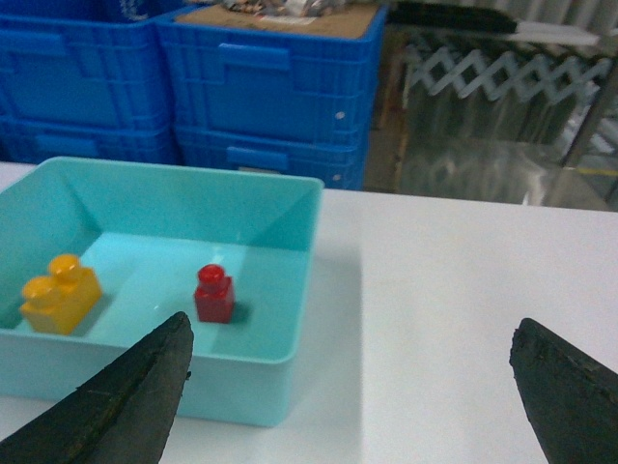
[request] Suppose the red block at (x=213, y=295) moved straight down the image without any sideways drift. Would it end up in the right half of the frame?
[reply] No.
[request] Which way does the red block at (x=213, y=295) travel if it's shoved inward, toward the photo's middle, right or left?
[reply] Right.
